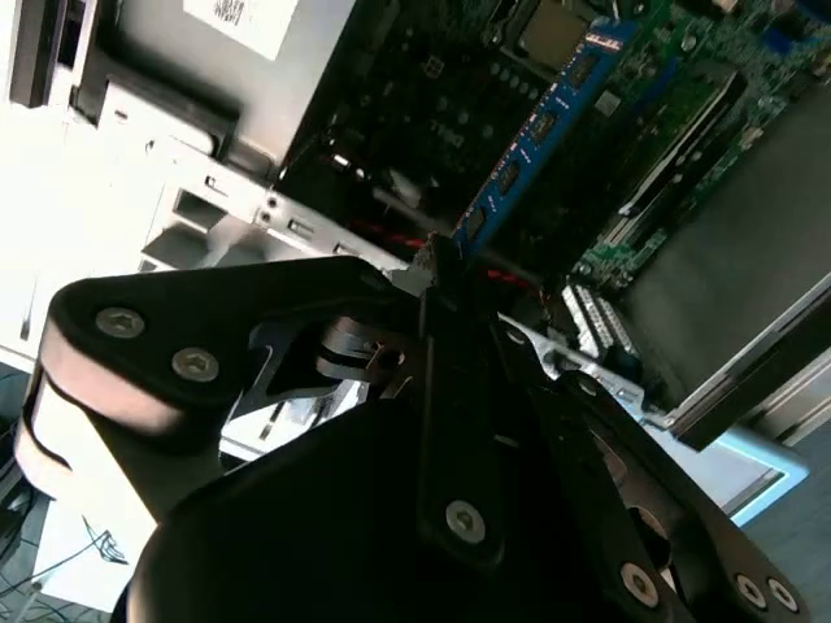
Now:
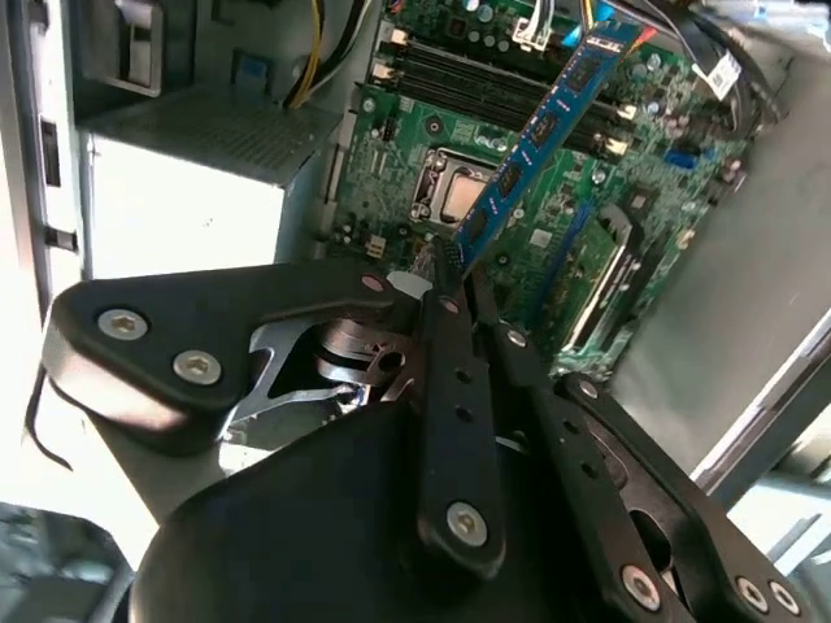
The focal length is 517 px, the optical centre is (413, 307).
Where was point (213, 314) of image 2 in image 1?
on the gripper
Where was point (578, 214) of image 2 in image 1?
[655, 82]
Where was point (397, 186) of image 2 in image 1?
[475, 1]
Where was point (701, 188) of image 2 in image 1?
[783, 83]
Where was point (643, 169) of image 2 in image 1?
[735, 45]
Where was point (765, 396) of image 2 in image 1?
out of view
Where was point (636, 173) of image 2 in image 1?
[727, 49]
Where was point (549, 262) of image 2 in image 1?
[609, 135]
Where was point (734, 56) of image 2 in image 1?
out of view
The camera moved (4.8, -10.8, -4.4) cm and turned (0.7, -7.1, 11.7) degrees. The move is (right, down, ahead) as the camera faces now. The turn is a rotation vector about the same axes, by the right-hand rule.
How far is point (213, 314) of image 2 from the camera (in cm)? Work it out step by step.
Same point in image 1: it moves with the camera, so can't triangulate
Depth ~ 8.5 cm
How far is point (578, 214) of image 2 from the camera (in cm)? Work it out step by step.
Same point in image 1: (655, 82)
Lens distortion: small
Corrected for the turn = (655, 82) rotated by (-0.7, 7.1, -11.7) degrees = (681, 22)
Shift in y = 22 - 214 = -192 px
Pixels from centre = 22 - 307 = -285 px
Depth = (focal length * move down - pixels from centre * move ahead) / shift = (517 * (-10.8) - (-285) * (-4.4)) / (-192) = (-5583.6 - 1254) / (-192) = -6837.6 / (-192) = 35.6 cm
